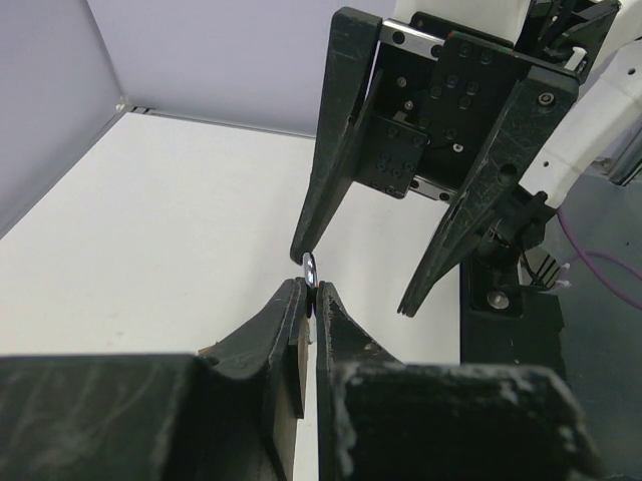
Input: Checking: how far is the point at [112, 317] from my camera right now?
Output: 0.520 metres
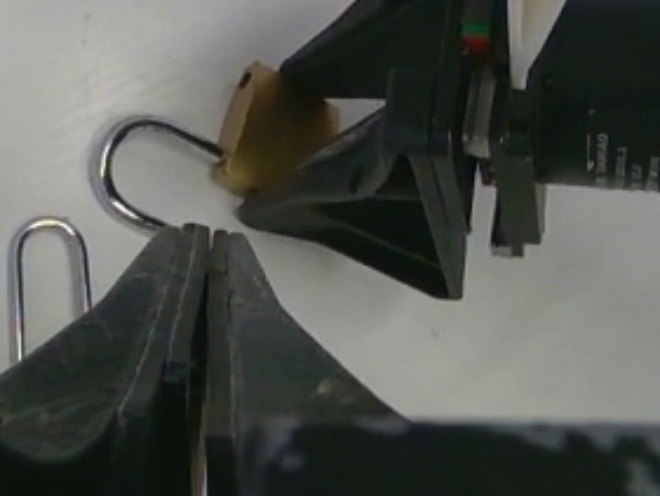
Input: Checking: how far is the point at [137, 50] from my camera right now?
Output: 0.319 metres
